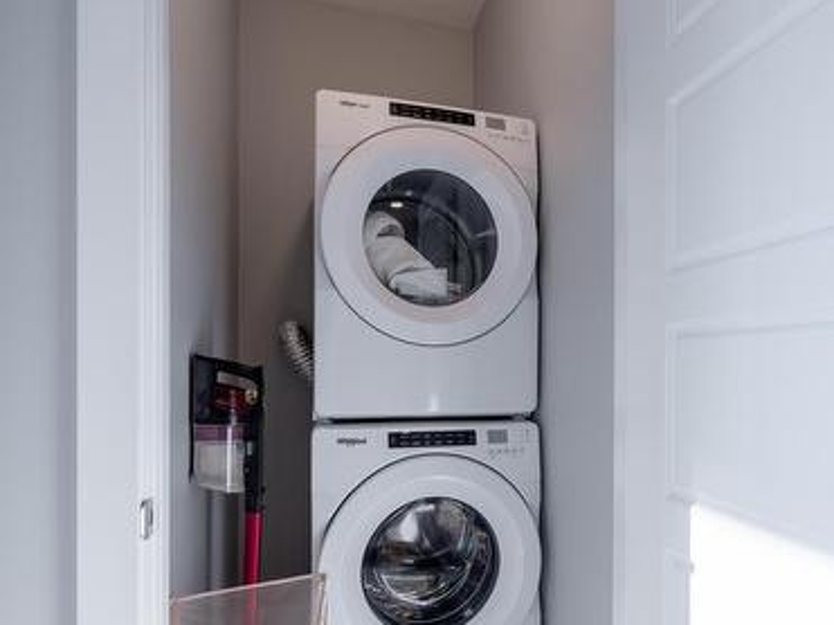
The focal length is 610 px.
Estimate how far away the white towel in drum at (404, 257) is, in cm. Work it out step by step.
Opposite edges: (366, 216), (447, 302)
Actual size ≈ 34.5 cm
Size in pixels = √((447 - 366)² + (302 - 216)²) = 118 px
Distance = focal length × actual size / size in pixels = 610 × 34.5 / 118 = 178.3 cm
